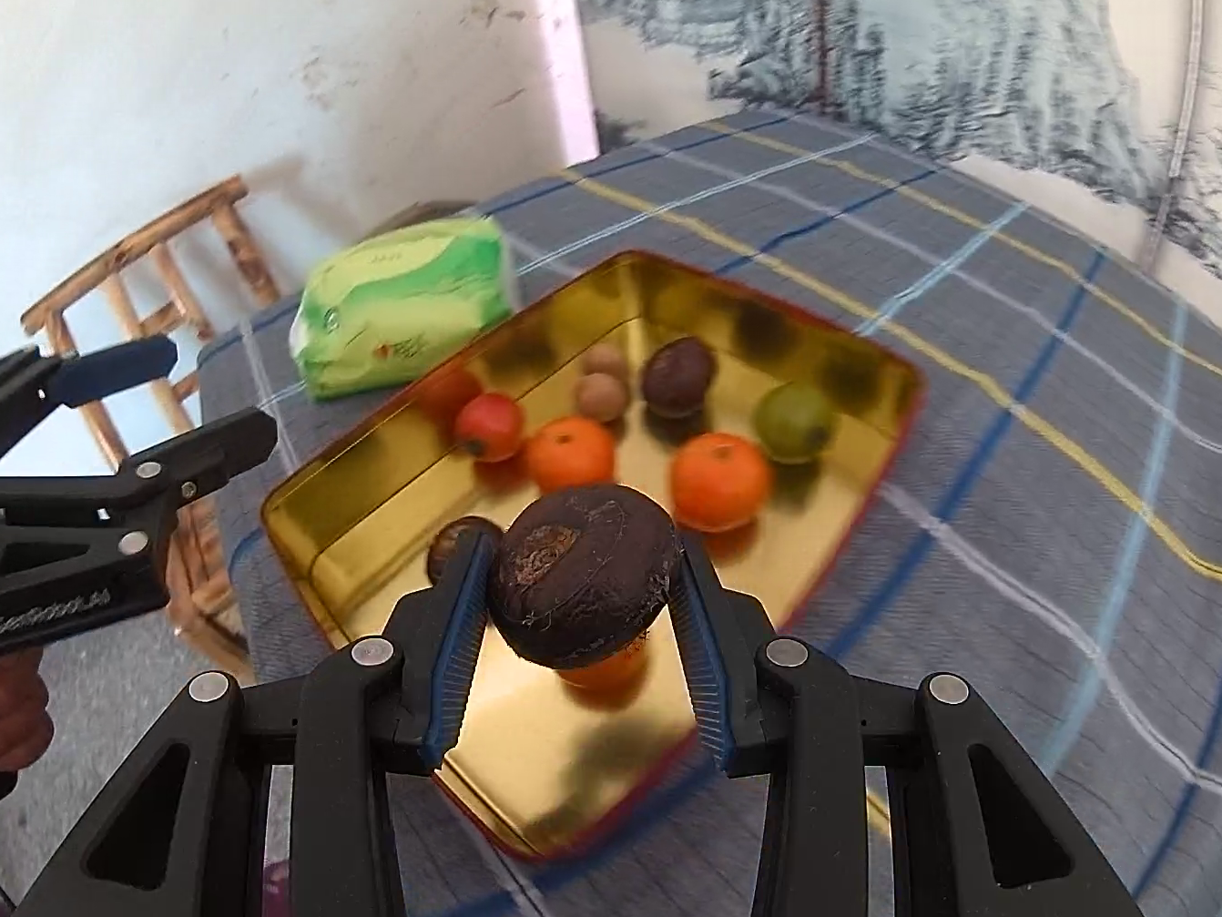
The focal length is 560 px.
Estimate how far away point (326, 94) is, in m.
0.789
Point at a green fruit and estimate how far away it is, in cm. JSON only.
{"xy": [793, 420], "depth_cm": 23.4}
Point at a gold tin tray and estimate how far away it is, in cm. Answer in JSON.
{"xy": [540, 766], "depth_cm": 16.4}
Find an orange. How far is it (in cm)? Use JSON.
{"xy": [717, 473], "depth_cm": 21.5}
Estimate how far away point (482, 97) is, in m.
0.965
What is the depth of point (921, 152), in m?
0.509
